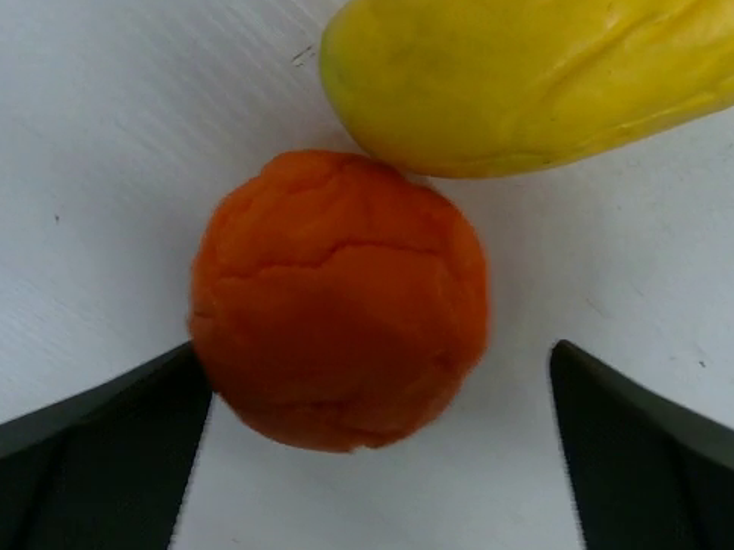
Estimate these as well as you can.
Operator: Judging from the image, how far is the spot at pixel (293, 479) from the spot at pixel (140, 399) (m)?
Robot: 0.110
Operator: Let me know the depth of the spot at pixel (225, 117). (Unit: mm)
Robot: 143
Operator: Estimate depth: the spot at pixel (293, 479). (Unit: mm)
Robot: 208
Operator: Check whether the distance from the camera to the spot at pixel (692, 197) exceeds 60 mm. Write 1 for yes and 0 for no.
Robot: 1
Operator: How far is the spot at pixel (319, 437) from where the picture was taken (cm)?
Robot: 12.5
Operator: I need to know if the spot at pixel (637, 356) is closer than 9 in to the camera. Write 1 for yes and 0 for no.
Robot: 1
